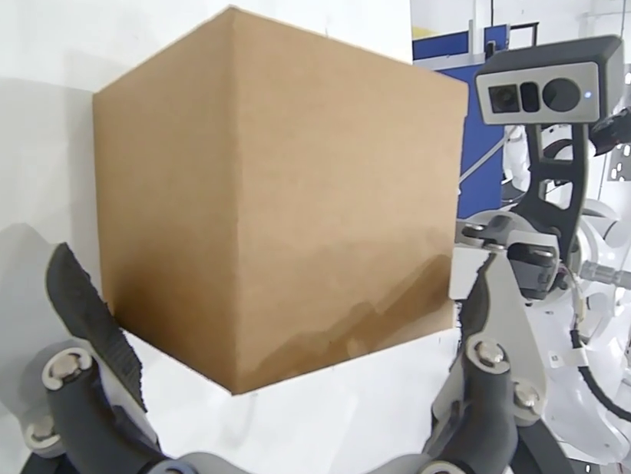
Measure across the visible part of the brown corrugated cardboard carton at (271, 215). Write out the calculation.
Actual size ≈ 8.5 cm
Edges: (261, 386), (284, 25)
Apparent size = √((284 - 261)² + (386 - 25)²) = 362 px
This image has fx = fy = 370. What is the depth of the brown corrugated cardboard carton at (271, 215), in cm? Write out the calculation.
Distance from the camera = focal length · actual size / apparent size = 370 · 8.5 / 362 = 8.7 cm
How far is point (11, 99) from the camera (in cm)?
10.1
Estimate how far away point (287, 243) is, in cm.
9.1
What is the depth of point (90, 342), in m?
0.083
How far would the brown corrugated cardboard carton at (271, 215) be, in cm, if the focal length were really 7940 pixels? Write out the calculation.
Distance from the camera = focal length · actual size / apparent size = 7940 · 8.5 / 362 = 186.4 cm
